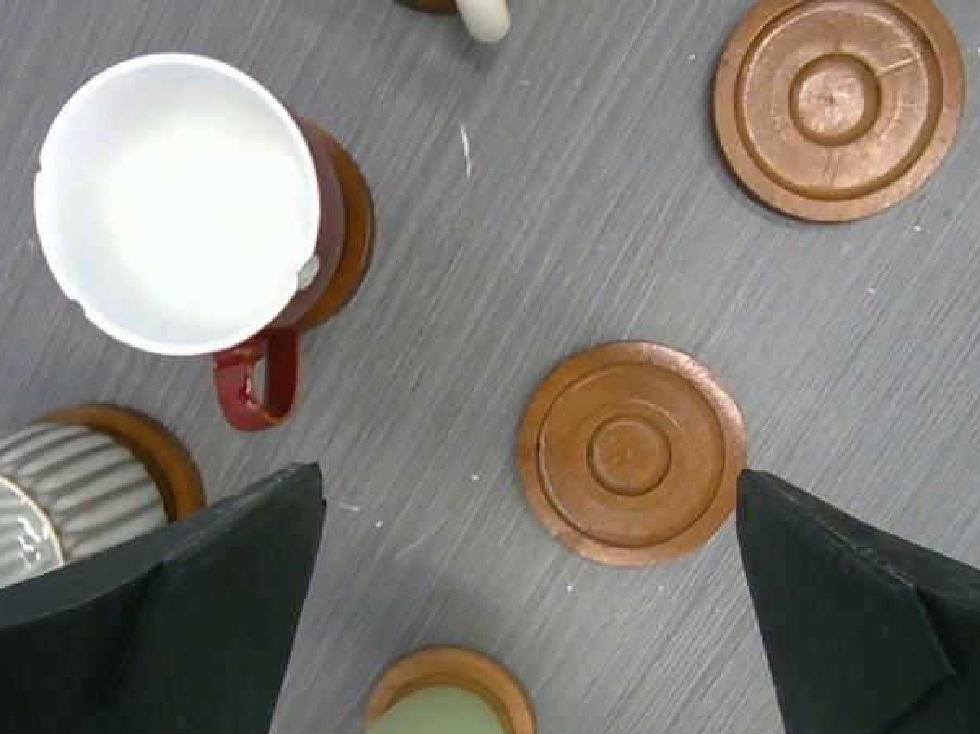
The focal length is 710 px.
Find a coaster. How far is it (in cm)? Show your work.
Position in the image: (632, 427)
Opposite edges: (518, 454), (746, 454)
Apparent size = 746 − 518 = 228 px
True size ≈ 10.8 cm
Distance from the camera = focal length × true size ÷ apparent size = 710 × 10.8 ÷ 228 = 33.6 cm
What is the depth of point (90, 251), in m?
0.276
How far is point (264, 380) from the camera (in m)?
0.342
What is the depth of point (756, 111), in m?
0.316
